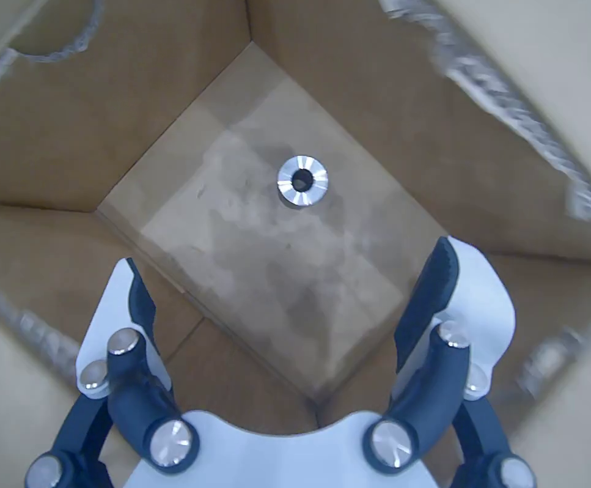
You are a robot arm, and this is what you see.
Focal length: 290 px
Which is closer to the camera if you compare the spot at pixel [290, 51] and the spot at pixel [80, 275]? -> The spot at pixel [80, 275].
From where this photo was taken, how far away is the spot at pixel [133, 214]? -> About 27.8 centimeters.
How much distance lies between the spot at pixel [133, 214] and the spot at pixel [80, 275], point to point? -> About 10.1 centimeters.
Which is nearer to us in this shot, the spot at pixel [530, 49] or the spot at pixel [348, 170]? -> The spot at pixel [530, 49].
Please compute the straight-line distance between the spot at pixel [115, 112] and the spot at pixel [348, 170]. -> About 19.9 centimeters.
